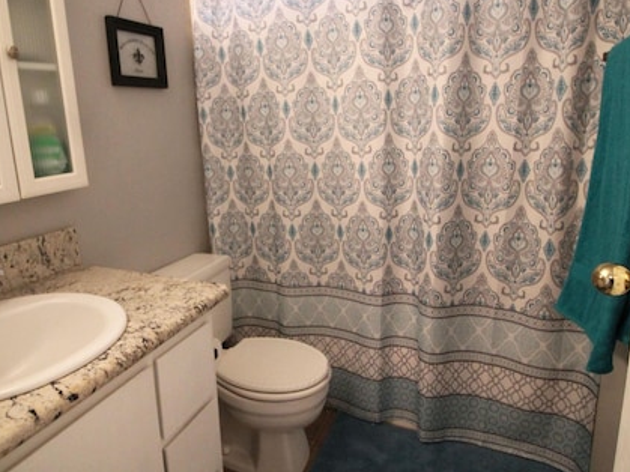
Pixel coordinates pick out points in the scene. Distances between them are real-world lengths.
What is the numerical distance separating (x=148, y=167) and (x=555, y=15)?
1.45m

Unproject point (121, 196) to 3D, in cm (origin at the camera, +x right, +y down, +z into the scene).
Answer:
(-71, -15, 152)

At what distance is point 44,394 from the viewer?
69 cm

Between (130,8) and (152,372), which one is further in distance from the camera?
(130,8)

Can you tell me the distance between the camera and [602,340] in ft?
3.57

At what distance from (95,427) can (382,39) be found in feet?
4.85

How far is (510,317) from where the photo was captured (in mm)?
1719

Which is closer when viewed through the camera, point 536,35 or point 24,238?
point 24,238

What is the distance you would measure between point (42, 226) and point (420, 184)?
4.22 ft

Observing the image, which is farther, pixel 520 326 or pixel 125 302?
pixel 520 326

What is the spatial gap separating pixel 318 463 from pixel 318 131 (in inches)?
50.7

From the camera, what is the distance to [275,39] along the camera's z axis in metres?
1.72

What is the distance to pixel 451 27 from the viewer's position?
1516mm

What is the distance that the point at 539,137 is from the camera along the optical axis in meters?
1.54

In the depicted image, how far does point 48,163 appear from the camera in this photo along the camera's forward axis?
3.75ft

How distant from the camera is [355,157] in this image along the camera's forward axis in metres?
1.73

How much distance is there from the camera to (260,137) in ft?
6.02

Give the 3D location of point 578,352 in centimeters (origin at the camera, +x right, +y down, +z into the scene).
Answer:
(87, 39, 166)

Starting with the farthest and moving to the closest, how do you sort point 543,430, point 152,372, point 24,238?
point 543,430, point 24,238, point 152,372

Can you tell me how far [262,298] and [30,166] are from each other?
1.18 metres

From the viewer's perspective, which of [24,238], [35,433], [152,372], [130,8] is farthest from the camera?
[130,8]

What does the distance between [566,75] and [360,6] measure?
70 cm

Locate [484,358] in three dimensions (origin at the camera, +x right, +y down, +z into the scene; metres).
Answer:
(0.62, 0.46, 1.80)
